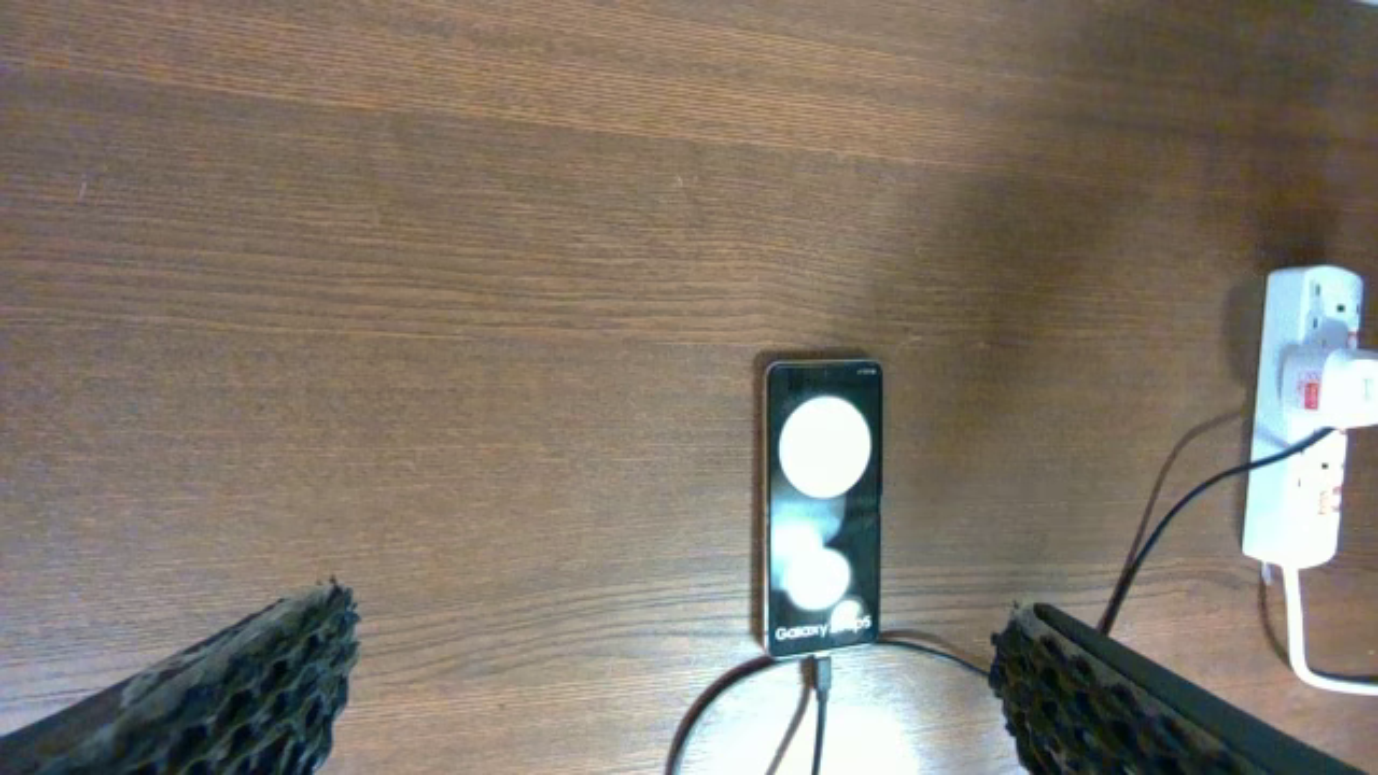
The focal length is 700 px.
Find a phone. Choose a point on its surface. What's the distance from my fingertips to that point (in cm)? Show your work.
Where the fingertips would meet: at (683, 636), depth ≈ 9.5 cm
Phone: at (821, 418), depth ≈ 38.2 cm
Forward = object depth - fingertip depth = 38.2 - 9.5 = 28.7 cm
Right of the fingertips ≈ 7.2 cm
Down from the fingertips ≈ -1.7 cm
Straight-line distance = sqrt(forward^2 + right^2 + down^2) = sqrt(28.7^2 + 7.2^2 + (-1.7)^2) = 29.6 cm
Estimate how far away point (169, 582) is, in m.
0.31
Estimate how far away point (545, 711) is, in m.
0.36
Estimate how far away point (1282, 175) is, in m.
0.48
